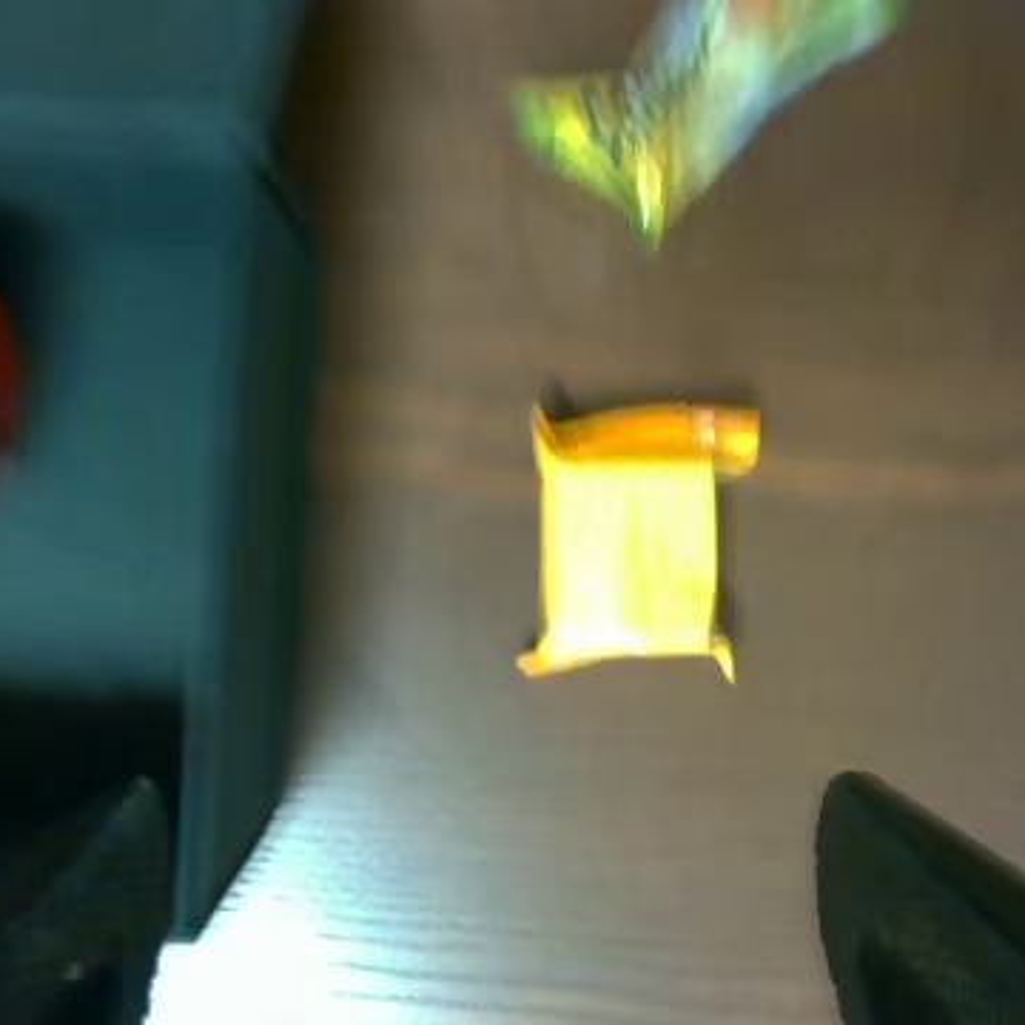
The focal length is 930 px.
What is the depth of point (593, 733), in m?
0.285
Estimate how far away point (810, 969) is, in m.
0.285
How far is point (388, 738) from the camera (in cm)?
28.5
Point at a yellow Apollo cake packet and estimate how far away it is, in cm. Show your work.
Position in the image: (636, 465)
Edges: (633, 656), (647, 409)
Size in pixels = sqrt((647 - 633)^2 + (656 - 409)^2) = 247 px
Actual size: about 7.5 cm
Depth = focal length * actual size / size in pixels = 930 * 7.5 / 247 = 28.2 cm
